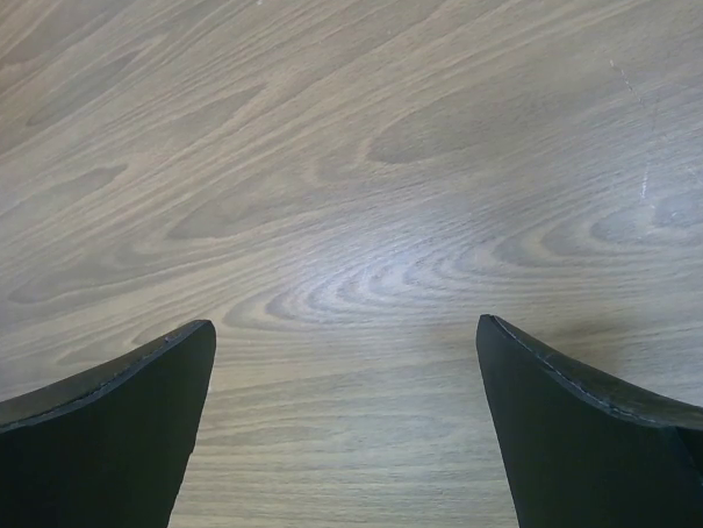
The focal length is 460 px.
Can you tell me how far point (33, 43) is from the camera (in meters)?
0.414

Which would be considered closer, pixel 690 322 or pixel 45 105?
pixel 690 322

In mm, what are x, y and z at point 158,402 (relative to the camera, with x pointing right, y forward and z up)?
(-46, 109, -33)

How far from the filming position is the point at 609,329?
0.188 meters

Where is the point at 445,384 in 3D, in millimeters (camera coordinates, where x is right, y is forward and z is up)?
(46, 221, -58)

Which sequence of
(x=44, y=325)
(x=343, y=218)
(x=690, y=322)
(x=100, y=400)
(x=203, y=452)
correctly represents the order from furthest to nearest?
1. (x=44, y=325)
2. (x=203, y=452)
3. (x=343, y=218)
4. (x=690, y=322)
5. (x=100, y=400)

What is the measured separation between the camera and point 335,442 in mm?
249

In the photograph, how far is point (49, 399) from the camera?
8.3cm

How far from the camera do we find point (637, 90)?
7.32 inches

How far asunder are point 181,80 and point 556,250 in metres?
0.268

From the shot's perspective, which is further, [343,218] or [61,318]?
[61,318]

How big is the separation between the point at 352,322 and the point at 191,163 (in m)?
0.161

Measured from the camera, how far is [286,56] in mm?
275

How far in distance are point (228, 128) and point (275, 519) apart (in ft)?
0.790

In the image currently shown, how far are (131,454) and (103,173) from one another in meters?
0.318

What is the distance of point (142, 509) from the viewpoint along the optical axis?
0.330 feet

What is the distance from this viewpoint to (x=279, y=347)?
0.270 m

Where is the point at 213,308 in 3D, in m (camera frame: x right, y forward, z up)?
(-0.089, 0.296, -0.029)

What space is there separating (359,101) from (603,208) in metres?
0.134

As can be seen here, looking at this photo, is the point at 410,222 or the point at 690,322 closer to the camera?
the point at 690,322

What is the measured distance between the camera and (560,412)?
88 millimetres

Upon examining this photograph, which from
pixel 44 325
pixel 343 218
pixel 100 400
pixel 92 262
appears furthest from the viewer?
pixel 44 325

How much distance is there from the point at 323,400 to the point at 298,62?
0.196 metres
